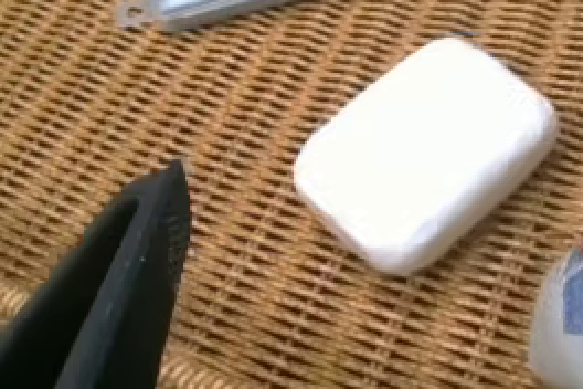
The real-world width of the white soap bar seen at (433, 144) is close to 82 millimetres.
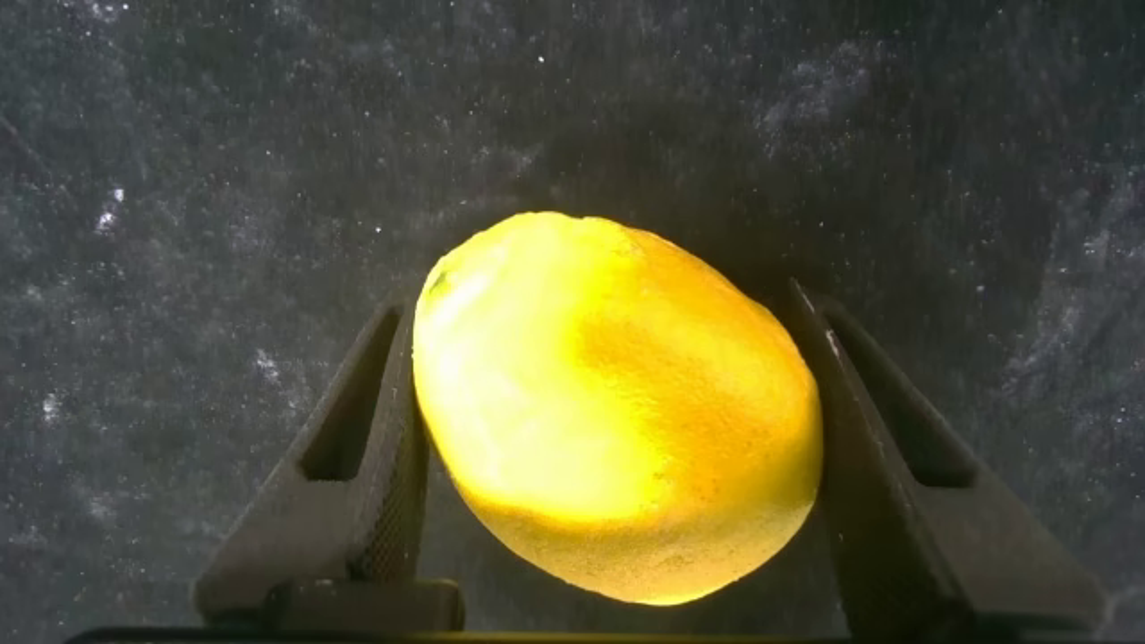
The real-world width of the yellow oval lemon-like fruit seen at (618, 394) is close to 72 millimetres.
